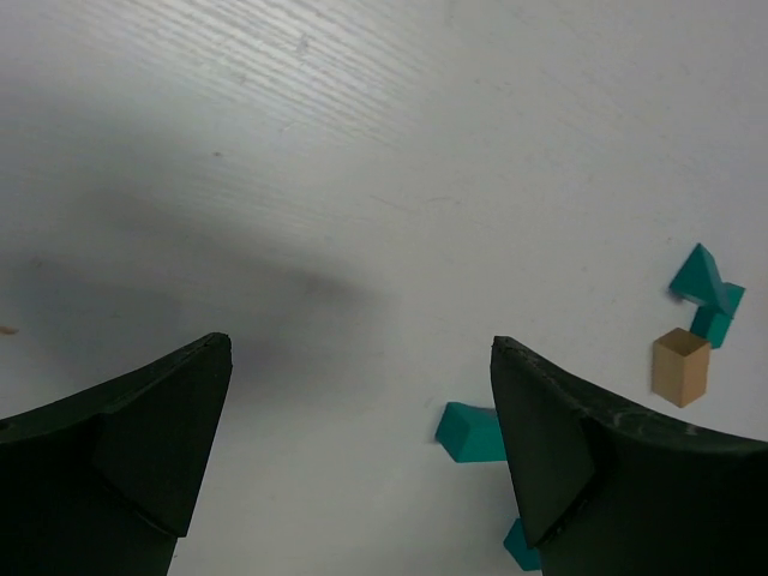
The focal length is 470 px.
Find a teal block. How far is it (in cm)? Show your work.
Location: (468, 432)
Edge pixels: (471, 406), (471, 461)
Size in the image = 461 - 406 = 55 px
Physical size ≈ 3.1 cm
Depth = focal length * physical size / size in the image = 470 * 3.1 / 55 = 26.5 cm
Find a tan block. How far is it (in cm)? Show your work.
Location: (681, 353)
Edge pixels: (675, 404), (684, 330)
Size in the image = sqrt((684 - 675)^2 + (404 - 330)^2) = 75 px
Physical size ≈ 5.5 cm
Depth = focal length * physical size / size in the image = 470 * 5.5 / 75 = 34.5 cm
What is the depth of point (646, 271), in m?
0.303
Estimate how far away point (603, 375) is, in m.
0.327
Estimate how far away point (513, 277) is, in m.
0.259
